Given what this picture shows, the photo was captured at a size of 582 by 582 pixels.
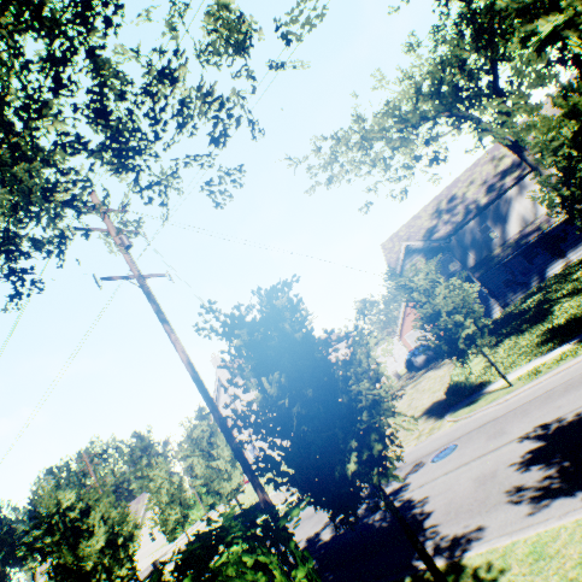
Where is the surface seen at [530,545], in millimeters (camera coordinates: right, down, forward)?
(3846, 4083, 6567)

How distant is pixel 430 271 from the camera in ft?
52.7

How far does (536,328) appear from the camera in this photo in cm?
2053

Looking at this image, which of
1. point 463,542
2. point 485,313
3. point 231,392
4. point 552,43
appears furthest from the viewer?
point 231,392

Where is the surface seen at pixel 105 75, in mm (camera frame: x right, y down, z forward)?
(-2806, -3259, 5571)

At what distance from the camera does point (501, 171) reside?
31.2 m

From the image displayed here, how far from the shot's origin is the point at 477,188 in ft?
107

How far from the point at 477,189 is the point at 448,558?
1210 inches

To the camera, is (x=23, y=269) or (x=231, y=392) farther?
(x=231, y=392)

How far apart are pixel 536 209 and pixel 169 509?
110 ft

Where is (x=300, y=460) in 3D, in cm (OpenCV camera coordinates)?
(13, 263, 611)

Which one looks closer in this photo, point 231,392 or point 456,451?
point 456,451

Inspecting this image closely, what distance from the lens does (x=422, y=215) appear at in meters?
37.1

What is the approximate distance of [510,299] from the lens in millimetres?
30305

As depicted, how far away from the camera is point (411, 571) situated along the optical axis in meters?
8.08

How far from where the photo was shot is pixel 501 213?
1185 inches

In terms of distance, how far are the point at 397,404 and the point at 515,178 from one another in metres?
18.9

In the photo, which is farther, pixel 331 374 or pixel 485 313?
pixel 485 313

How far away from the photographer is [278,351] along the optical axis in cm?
727

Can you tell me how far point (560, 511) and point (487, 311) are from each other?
83.4ft

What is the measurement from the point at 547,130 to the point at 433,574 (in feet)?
22.6

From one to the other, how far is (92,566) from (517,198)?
33.0 m

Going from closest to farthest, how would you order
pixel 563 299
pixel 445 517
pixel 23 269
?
pixel 23 269, pixel 445 517, pixel 563 299
